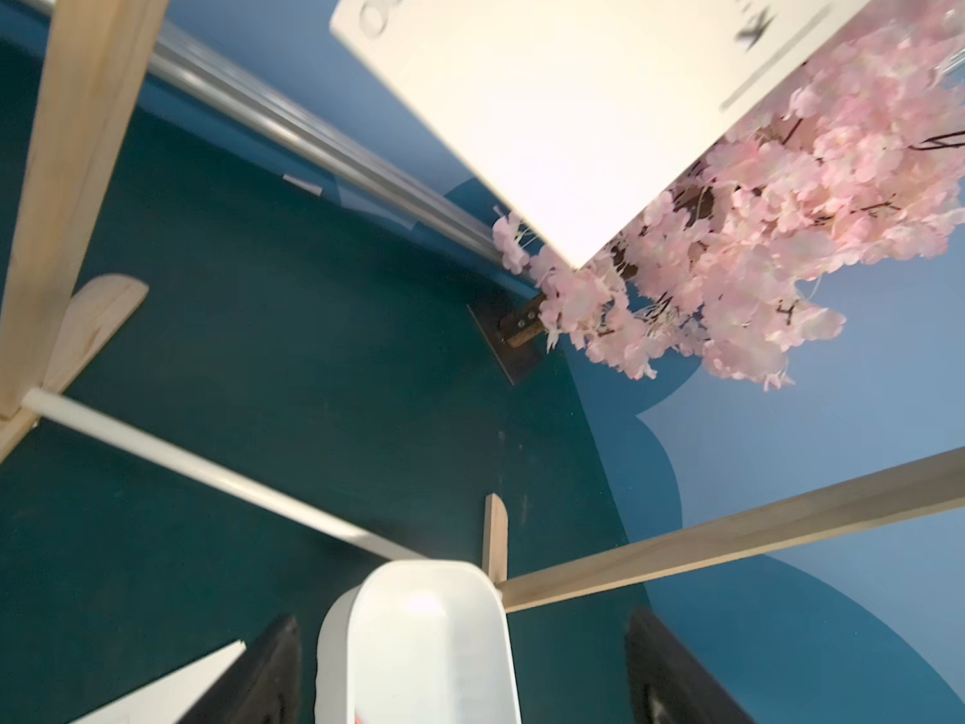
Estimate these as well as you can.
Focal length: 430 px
Along the camera's viewing axis, the white tray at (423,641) is 374 mm out.
The lateral move that lines the hand up with the white tray is 37 mm to the left.
